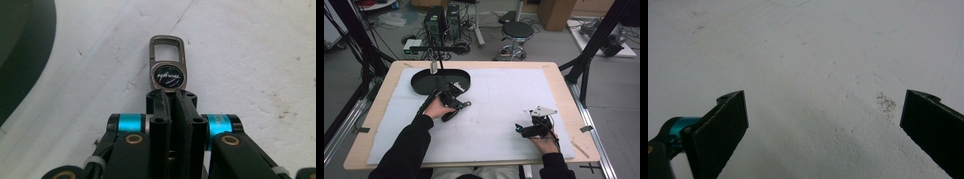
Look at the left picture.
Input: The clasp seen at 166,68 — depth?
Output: ~0.101 metres
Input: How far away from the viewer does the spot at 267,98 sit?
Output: ~0.132 metres
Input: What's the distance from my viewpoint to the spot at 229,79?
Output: ~0.133 metres
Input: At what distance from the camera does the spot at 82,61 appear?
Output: ~0.128 metres
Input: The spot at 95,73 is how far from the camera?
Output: ~0.127 metres
